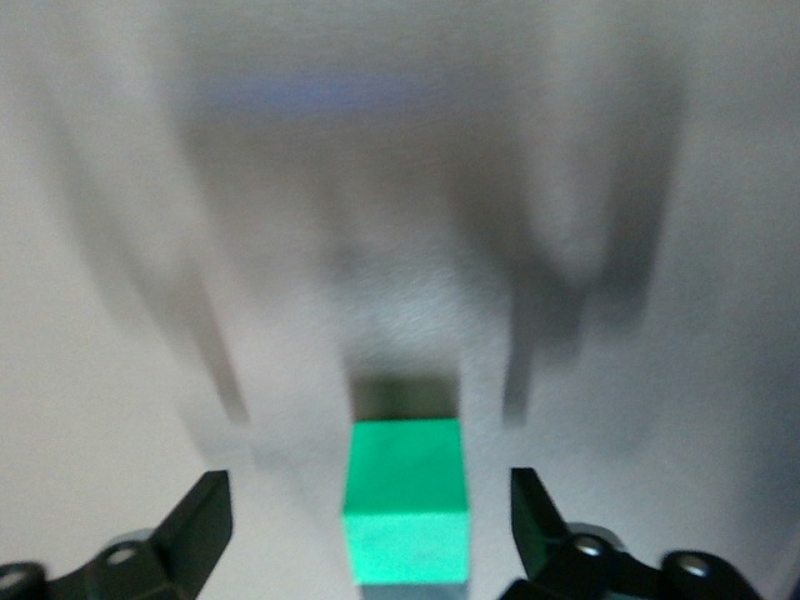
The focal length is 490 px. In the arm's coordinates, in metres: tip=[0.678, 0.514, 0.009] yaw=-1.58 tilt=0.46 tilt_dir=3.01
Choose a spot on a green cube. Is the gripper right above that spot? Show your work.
Green cube: pixel (406, 506)
Spot straight below the gripper: (371, 478)
Error right in the image ≈ 0.014 m
Error up in the image ≈ 0.024 m (measured parallel to the ground, though from here the point appears below the landing spot)
Image right, in the arm's axes = (cos(yaw), sin(yaw)) = (cos(-1.58), sin(-1.58)) = (-0.009, -1.000)
Image up, in the arm's axes = (-sin(yaw), cos(yaw)) = (1.000, -0.009)
Move = error right × image right + error up × image up = 0.014 × (-0.009, -1.000) + 0.024 × (1.000, -0.009) = (0.024, -0.014) m
Target = tip + move = (0.678, 0.514) + (0.024, -0.014) = (0.702, 0.500) m
Length of the move = √(0.024² + (-0.014)²) = 0.028 m
Lined up (within 0.02 m)? 0.028 ≥ 0.02, so no
